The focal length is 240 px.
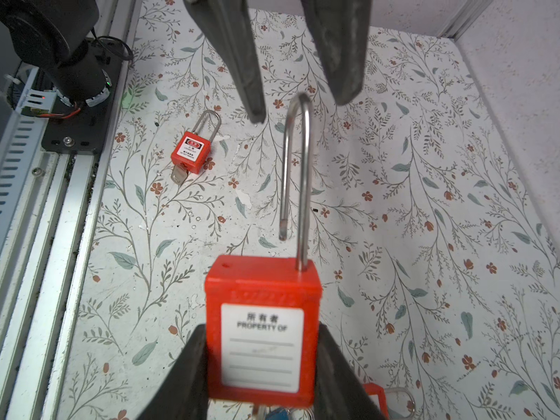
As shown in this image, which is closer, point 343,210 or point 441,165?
point 343,210

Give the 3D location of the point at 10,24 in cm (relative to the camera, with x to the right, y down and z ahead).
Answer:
(-26.1, -16.8, 20.1)

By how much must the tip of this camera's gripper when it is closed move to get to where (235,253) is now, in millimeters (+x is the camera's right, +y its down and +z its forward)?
(-50, 5, 209)

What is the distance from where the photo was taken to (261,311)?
0.078 m

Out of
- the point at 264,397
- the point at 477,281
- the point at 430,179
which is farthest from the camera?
the point at 430,179

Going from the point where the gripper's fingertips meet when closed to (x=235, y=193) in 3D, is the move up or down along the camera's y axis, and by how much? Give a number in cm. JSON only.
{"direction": "up", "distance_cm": 7.1}

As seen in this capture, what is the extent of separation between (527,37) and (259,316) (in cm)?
74.7

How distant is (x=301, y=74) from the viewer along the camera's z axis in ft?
1.446

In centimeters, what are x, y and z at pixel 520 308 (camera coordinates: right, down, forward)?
(35.0, 13.5, 37.9)

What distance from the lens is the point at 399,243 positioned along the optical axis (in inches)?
14.47

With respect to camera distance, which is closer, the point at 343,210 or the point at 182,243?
the point at 182,243

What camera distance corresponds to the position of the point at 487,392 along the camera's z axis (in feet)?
1.067

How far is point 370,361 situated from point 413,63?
55.3cm

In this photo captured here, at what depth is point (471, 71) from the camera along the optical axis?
571 millimetres

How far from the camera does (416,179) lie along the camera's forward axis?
418mm

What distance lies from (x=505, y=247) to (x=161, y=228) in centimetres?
52.8

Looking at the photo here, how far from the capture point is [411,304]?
0.340m

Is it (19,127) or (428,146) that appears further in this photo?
(428,146)

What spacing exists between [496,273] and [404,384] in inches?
8.95

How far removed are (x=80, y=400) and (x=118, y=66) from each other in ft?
1.354

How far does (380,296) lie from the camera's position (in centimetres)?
33.2

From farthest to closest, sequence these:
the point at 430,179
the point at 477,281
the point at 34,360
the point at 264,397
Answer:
the point at 430,179 → the point at 477,281 → the point at 34,360 → the point at 264,397

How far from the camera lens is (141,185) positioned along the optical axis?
303 mm

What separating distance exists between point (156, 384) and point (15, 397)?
0.418 feet

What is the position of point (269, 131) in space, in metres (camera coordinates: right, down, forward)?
(-0.019, -0.120, 0.380)

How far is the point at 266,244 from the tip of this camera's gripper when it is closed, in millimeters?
223

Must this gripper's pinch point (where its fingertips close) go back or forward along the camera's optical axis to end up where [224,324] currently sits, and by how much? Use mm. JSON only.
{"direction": "back", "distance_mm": 17}
